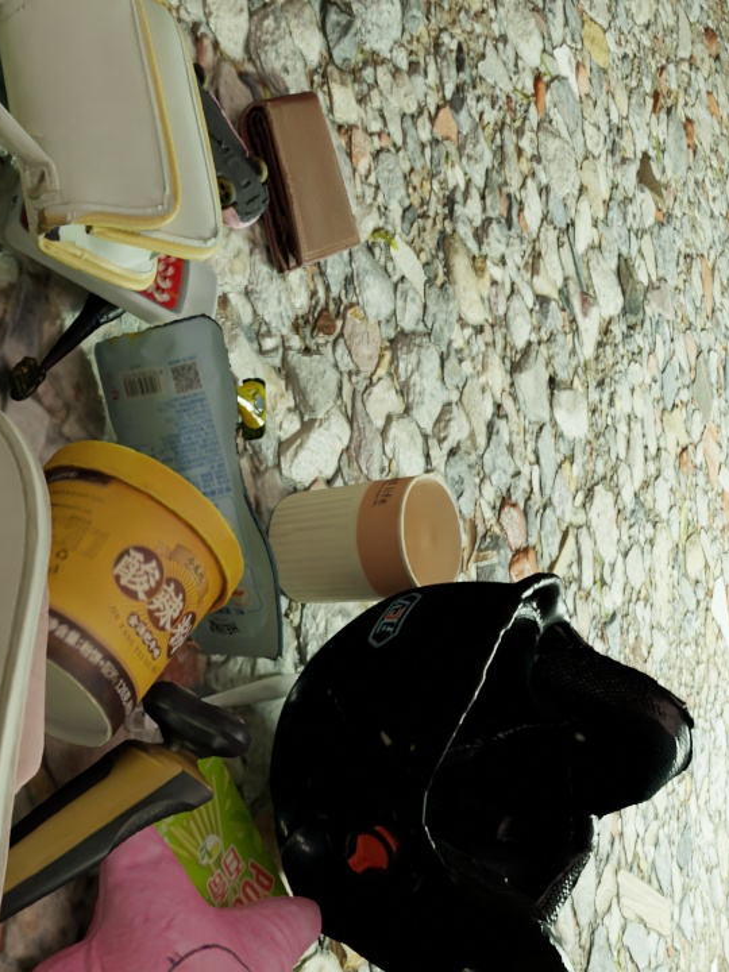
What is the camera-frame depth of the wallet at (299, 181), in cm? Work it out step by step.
Edges: (280, 95), (320, 260)
Real size across the line of sight ~ 12.3 cm
Size in the image = sqrt((320 - 280)**2 + (260 - 95)**2) = 170 px
Focal length ~ 1240 px
Depth = focal length * real size / size in the image = 1240 * 12.3 / 170 = 89.7 cm
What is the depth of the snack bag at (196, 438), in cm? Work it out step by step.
Edges: (161, 324), (239, 657)
Real size across the line of sight ~ 19.1 cm
Size in the image = sqrt((239 - 161)**2 + (657 - 324)**2) = 342 px
Depth = focal length * real size / size in the image = 1240 * 19.1 / 342 = 69.3 cm
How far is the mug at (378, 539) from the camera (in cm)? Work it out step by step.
Edges: (273, 555), (462, 527)
Real size across the line of sight ~ 13.1 cm
Size in the image = sqrt((462 - 273)**2 + (555 - 527)**2) = 191 px
Depth = focal length * real size / size in the image = 1240 * 13.1 / 191 = 85.0 cm
